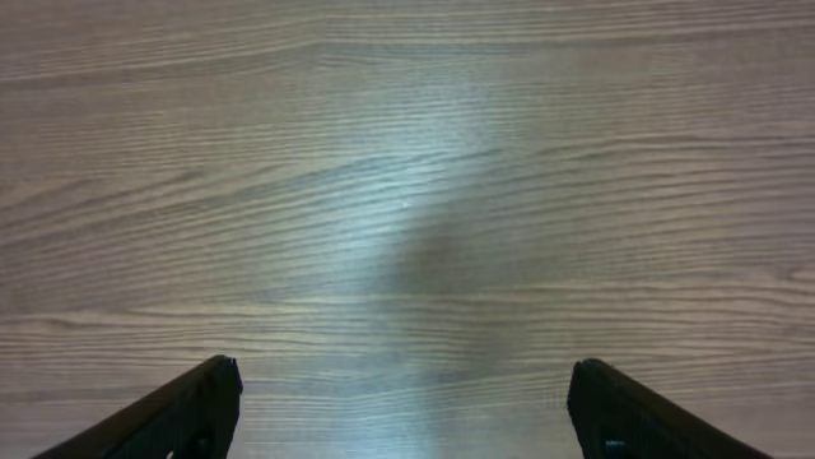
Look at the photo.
Q1. From the tips of the fingers, how far is it to the pale sheen at 433,167?
A1. About 27.9 cm from the pale sheen at 433,167.

